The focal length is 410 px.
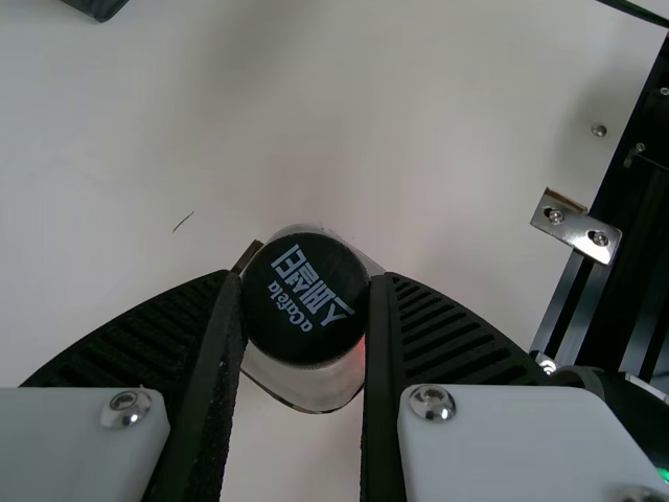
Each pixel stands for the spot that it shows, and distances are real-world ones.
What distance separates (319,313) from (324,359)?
0.044 ft

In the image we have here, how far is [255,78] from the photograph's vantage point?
36.4cm

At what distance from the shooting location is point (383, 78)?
0.369 m

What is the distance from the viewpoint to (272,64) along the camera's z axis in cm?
36.9

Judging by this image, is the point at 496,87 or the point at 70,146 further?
the point at 496,87

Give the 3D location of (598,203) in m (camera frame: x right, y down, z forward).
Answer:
(0.225, -0.035, 0.345)

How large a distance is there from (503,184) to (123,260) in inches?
12.30

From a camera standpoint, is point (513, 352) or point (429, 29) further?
point (429, 29)

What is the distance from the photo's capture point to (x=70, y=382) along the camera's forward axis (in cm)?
7.8

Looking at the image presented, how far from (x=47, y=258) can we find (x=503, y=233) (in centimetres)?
35.8

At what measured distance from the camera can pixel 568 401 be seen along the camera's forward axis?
6.8 centimetres

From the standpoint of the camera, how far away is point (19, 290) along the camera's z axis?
0.302 metres

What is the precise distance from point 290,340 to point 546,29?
42.4 cm

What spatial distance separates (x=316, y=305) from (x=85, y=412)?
6.5cm

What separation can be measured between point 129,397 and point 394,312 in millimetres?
63

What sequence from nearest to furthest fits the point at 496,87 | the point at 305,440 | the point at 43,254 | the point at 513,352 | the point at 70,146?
the point at 513,352, the point at 305,440, the point at 43,254, the point at 70,146, the point at 496,87

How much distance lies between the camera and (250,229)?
32.3cm

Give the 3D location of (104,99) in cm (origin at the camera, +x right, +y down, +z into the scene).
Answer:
(-20.1, -12.6, 35.2)

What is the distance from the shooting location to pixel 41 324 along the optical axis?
295 mm

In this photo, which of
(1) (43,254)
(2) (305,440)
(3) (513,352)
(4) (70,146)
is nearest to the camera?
(3) (513,352)

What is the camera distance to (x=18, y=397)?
0.226 feet

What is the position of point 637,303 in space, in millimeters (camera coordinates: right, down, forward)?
(242, 47, 323)

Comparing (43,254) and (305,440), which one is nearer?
(305,440)
